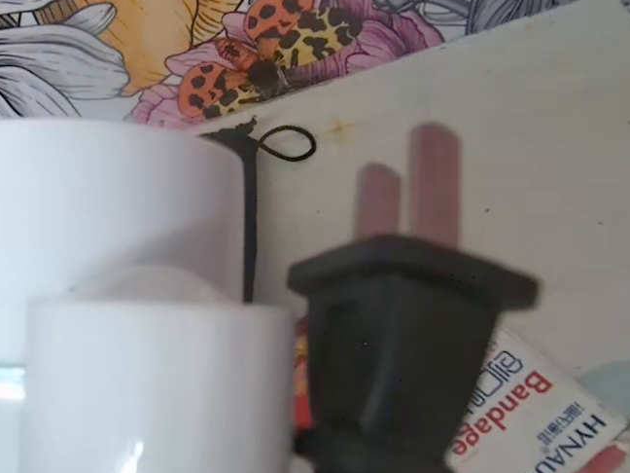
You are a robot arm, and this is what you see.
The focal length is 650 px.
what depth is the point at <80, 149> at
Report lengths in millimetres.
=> 84 mm.
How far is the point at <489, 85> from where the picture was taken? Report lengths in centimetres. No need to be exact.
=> 51 cm.
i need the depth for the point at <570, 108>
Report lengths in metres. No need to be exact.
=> 0.48 m.
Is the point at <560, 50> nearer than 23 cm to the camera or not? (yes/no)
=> No.
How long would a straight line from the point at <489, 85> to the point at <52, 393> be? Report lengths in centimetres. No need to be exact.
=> 47 cm.
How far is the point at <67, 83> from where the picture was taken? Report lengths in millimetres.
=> 522 mm.
